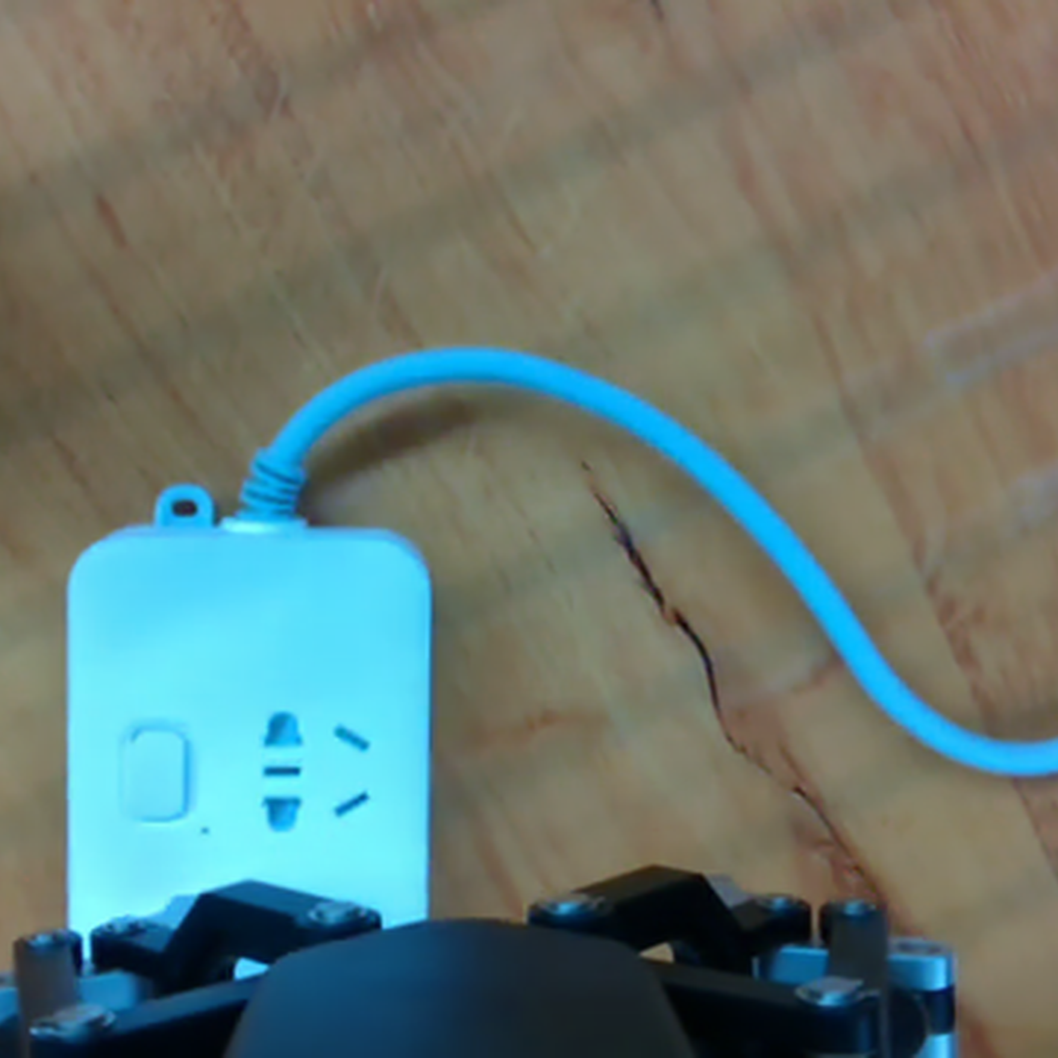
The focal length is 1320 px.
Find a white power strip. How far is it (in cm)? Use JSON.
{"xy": [248, 627], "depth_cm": 27.1}
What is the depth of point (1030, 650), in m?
0.31
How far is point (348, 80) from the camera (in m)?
0.29
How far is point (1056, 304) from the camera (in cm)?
30.5
